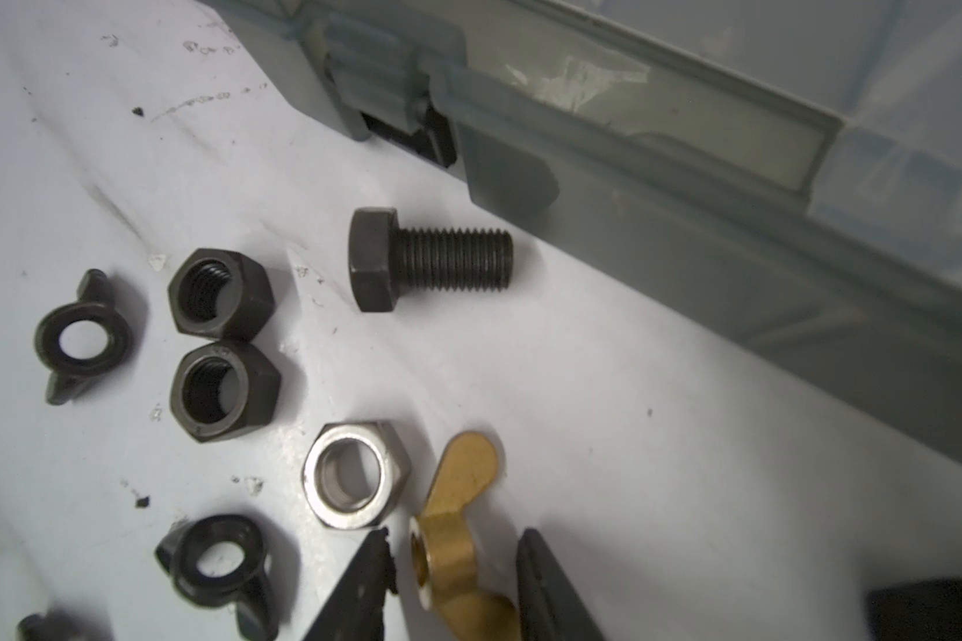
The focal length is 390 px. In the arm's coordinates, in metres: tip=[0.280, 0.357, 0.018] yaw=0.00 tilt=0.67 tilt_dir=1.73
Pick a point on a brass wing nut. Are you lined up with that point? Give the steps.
Brass wing nut: pixel (460, 530)
Where the gripper would land if it went straight down: (443, 551)
Error right in the picture ≈ 0.005 m
Error up in the picture ≈ 0.006 m
Picture right, in the arm's axes = (cos(yaw), sin(yaw)) = (cos(0.00), sin(0.00)) = (1.000, 0.000)
Picture up, in the arm's axes = (-sin(yaw), cos(yaw)) = (0.000, 1.000)
Move = error right × picture right + error up × picture up = 0.005 × (1.000, 0.000) + 0.006 × (0.000, 1.000) = (0.005, 0.006) m
Target = tip + move = (0.280, 0.357) + (0.005, 0.006) = (0.285, 0.363) m
Distance to move = √(0.005² + 0.006²) = 0.008 m
Lined up (within 0.02 m)? 0.008 < 0.02, so yes
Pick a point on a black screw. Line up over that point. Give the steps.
Black screw: pixel (430, 260)
Where the gripper would land if it went straight down: (443, 551)
Error right in the picture ≈ -0.002 m
Error up in the picture ≈ 0.065 m
Picture right, in the arm's axes = (cos(yaw), sin(yaw)) = (cos(0.00), sin(0.00)) = (1.000, 0.000)
Picture up, in the arm's axes = (-sin(yaw), cos(yaw)) = (0.000, 1.000)
Move = error right × picture right + error up × picture up = -0.002 × (1.000, 0.000) + 0.065 × (0.000, 1.000) = (-0.002, 0.065) m
Target = tip + move = (0.280, 0.357) + (-0.002, 0.065) = (0.278, 0.422) m
Distance to move = √((-0.002)² + 0.065²) = 0.065 m
Lined up already (within 0.02 m)? 0.065 ≥ 0.02, so no
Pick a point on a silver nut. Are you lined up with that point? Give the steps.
Silver nut: pixel (354, 474)
Where the gripper would land if it went straight down: (443, 551)
Error right in the picture ≈ -0.025 m
Error up in the picture ≈ 0.015 m
Picture right, in the arm's axes = (cos(yaw), sin(yaw)) = (cos(0.00), sin(0.00)) = (1.000, 0.000)
Picture up, in the arm's axes = (-sin(yaw), cos(yaw)) = (0.000, 1.000)
Move = error right × picture right + error up × picture up = -0.025 × (1.000, 0.000) + 0.015 × (0.000, 1.000) = (-0.025, 0.015) m
Target = tip + move = (0.280, 0.357) + (-0.025, 0.015) = (0.255, 0.372) m
Distance to move = √((-0.025)² + 0.015²) = 0.029 m
Lined up (within 0.02 m)? 0.029 ≥ 0.02, so no
